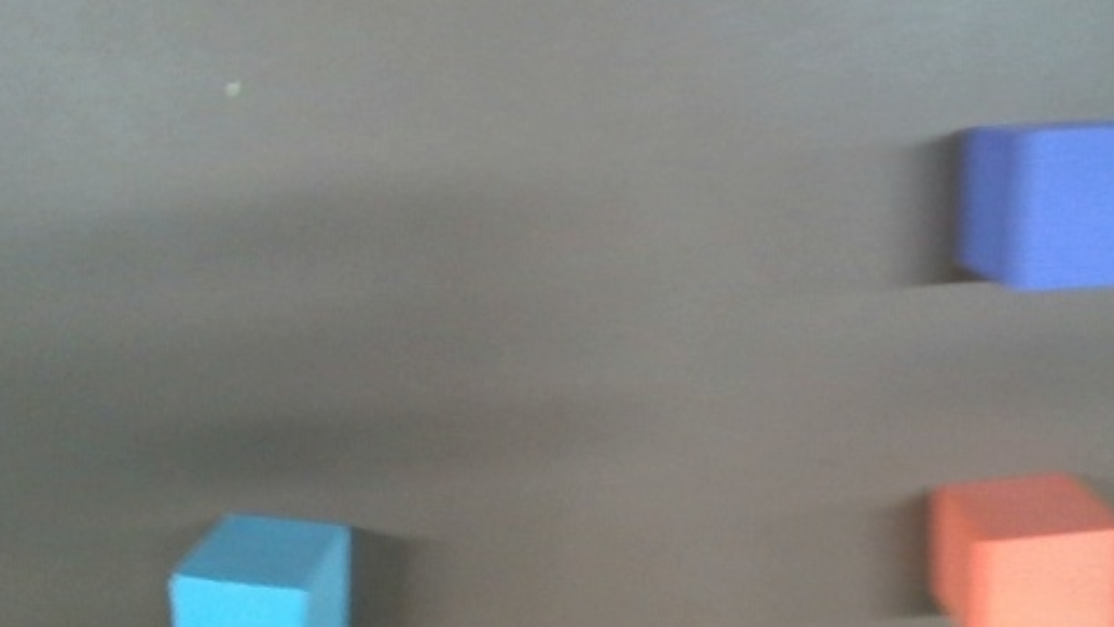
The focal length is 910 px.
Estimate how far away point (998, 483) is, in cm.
42.8
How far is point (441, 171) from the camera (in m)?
0.392
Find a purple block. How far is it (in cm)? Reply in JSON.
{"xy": [1075, 202], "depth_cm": 32.9}
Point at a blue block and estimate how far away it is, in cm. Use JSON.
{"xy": [258, 609], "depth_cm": 38.7}
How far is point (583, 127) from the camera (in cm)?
38.5
